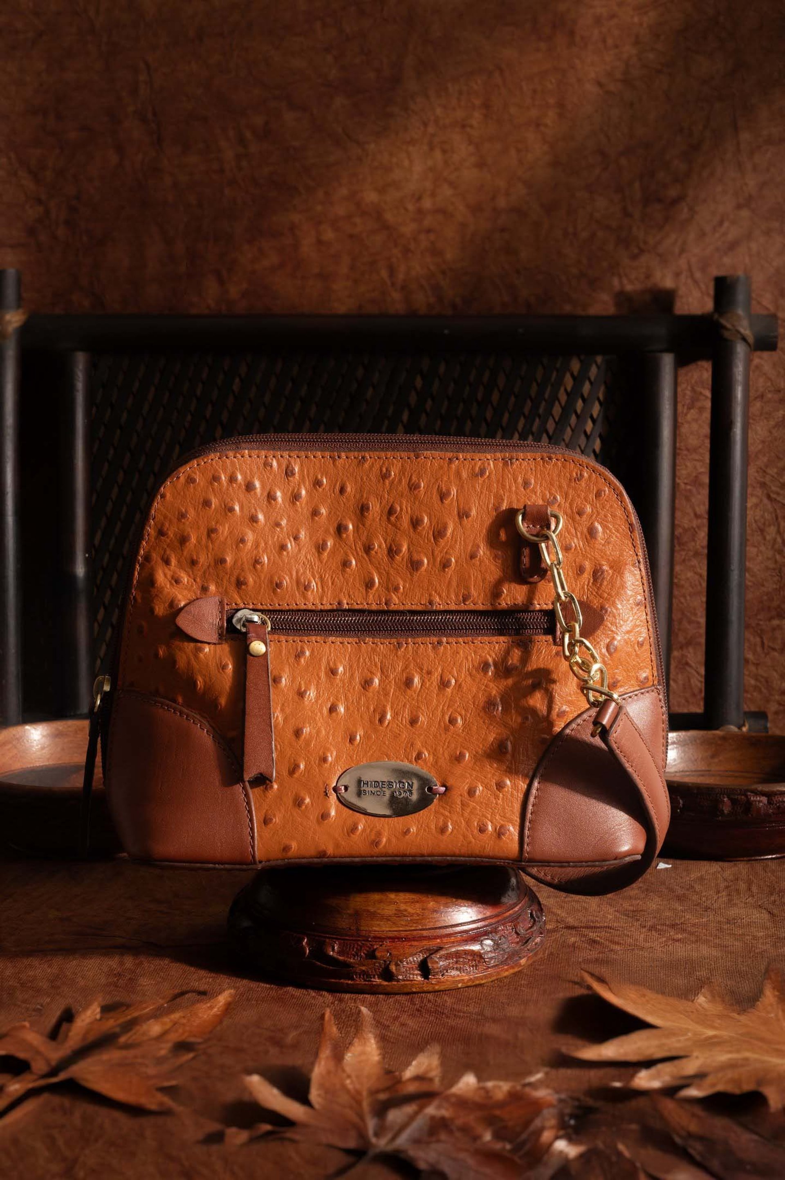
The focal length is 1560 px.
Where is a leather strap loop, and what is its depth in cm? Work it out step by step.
Position in the image: (636, 773)
Endpoints: (613, 702), (653, 860)
Span in the image = √((653 − 613)² + (860 − 702)²) = 163 px
Actual span ≈ 7.3 cm
Distance from the camera = focal length × actual span / span in the image = 1560 × 7.3 / 163 = 69.9 cm
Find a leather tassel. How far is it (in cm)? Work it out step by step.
Position in the image: (259, 706)
Endpoints: (257, 623), (259, 777)
Span in the image = √((259 − 257)² + (777 − 623)²) = 154 px
Actual span ≈ 6.8 cm
Distance from the camera = focal length × actual span / span in the image = 1560 × 6.8 / 154 = 68.9 cm
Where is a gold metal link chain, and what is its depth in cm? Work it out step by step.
Position in the image: (569, 615)
Endpoints: (522, 509), (600, 702)
Span in the image = √((600 − 522)² + (702 − 509)²) = 208 px
Actual span ≈ 9.3 cm
Distance from the camera = focal length × actual span / span in the image = 1560 × 9.3 / 208 = 69.8 cm
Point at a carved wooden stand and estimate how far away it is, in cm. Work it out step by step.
Position in the image: (387, 926)
Endpoints: (229, 926), (543, 924)
Span in the image = √((543 − 229)² + (926 − 924)²) = 314 px
Actual span ≈ 14.2 cm
Distance from the camera = focal length × actual span / span in the image = 1560 × 14.2 / 314 = 70.5 cm
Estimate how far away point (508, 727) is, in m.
0.699
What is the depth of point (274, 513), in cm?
70.3
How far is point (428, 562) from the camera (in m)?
0.703
